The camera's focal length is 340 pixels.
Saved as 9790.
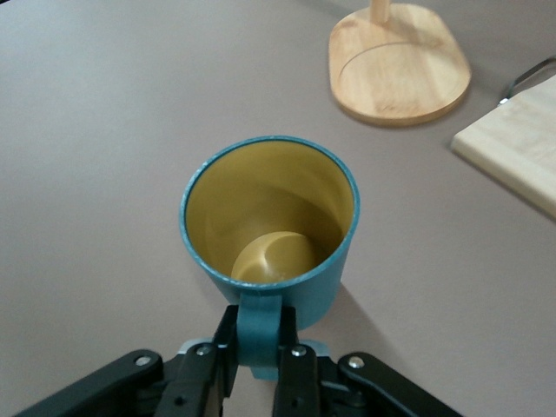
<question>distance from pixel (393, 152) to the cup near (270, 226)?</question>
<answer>About 14.7 cm.</answer>
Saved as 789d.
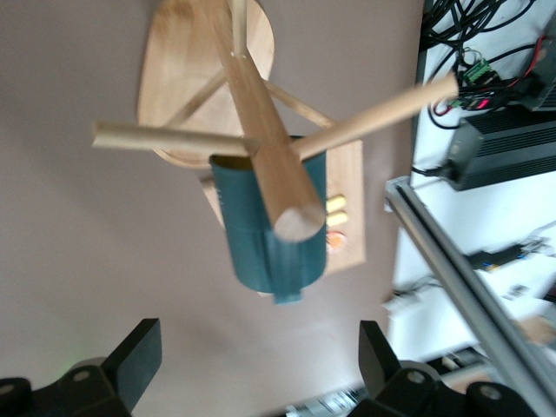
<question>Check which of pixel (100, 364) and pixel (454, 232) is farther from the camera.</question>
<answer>Pixel (454, 232).</answer>
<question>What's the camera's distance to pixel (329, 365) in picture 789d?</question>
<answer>About 122.9 cm.</answer>
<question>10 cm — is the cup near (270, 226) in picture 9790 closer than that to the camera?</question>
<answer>No.</answer>
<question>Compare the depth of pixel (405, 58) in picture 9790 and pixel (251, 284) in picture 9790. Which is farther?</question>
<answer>Pixel (405, 58) in picture 9790.</answer>
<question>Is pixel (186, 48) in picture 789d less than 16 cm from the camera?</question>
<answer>No.</answer>
